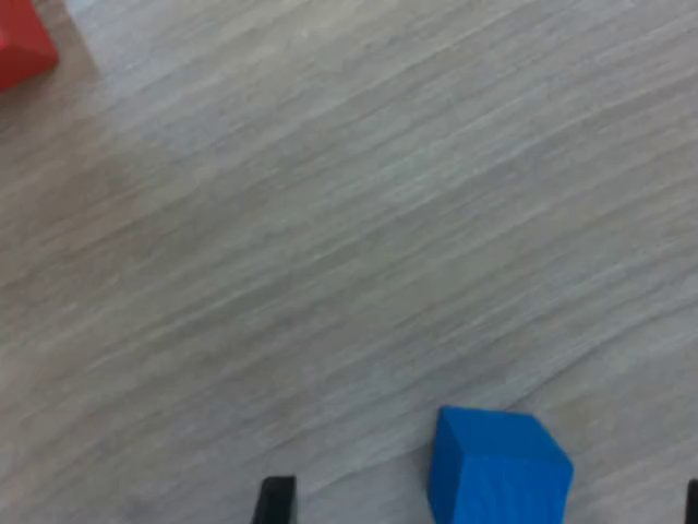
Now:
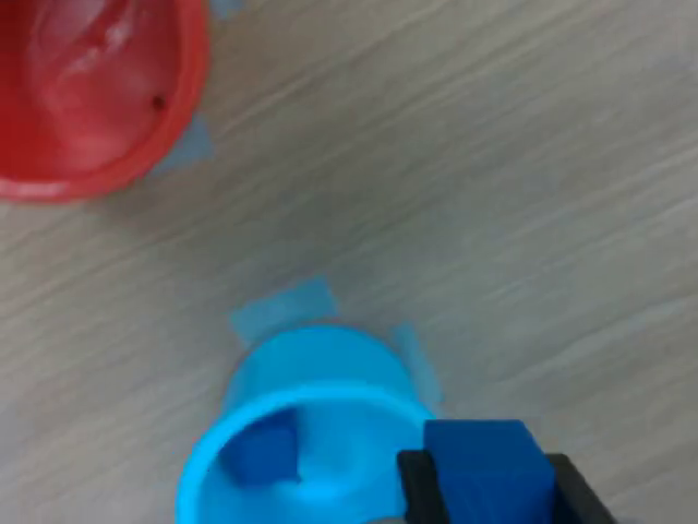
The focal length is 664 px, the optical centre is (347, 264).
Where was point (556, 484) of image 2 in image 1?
moved
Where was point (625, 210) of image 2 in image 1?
out of view
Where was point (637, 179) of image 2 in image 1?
out of view
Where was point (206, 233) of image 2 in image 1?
out of view
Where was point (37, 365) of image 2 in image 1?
out of view
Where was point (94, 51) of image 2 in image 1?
out of view
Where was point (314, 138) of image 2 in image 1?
out of view
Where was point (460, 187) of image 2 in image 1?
out of view
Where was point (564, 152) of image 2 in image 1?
out of view
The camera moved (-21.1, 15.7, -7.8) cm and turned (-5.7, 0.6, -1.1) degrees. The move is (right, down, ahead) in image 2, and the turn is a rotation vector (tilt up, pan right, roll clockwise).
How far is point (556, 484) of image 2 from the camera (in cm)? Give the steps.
Match in image 1: it moved, so can't triangulate
Depth by eye ≈ 14.1 cm
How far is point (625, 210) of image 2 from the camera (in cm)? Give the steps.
Match in image 1: out of view, so can't triangulate
Depth by eye ≈ 27.8 cm
